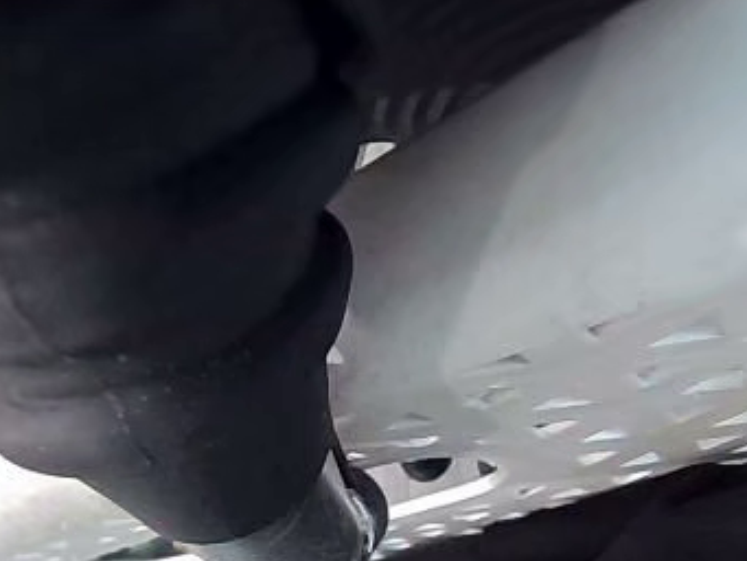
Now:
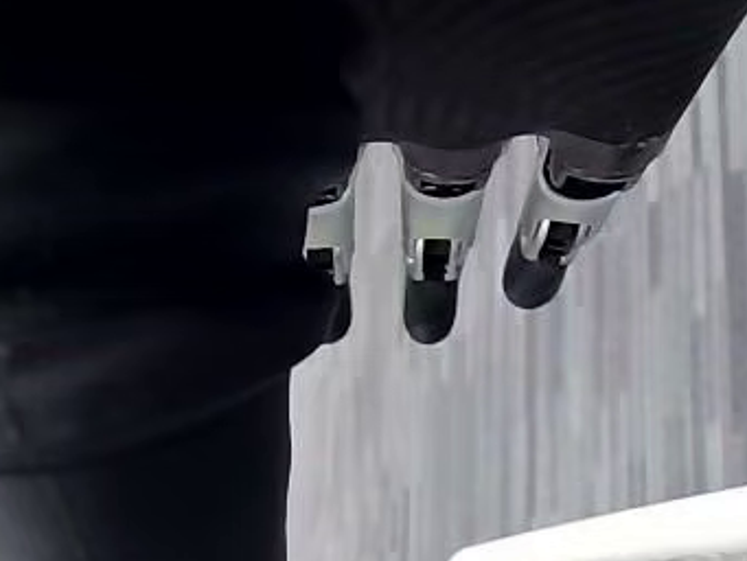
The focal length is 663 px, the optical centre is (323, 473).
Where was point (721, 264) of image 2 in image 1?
hidden
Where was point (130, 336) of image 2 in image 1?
on the gripper
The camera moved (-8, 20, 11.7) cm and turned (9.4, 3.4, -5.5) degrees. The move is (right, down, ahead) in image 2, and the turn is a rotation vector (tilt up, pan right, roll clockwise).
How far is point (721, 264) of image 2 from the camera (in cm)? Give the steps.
In image 1: hidden, so can't triangulate
Estimated depth: about 81.2 cm
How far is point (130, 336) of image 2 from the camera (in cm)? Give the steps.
In image 1: it moves with the camera, so can't triangulate
Estimated depth: about 5.0 cm
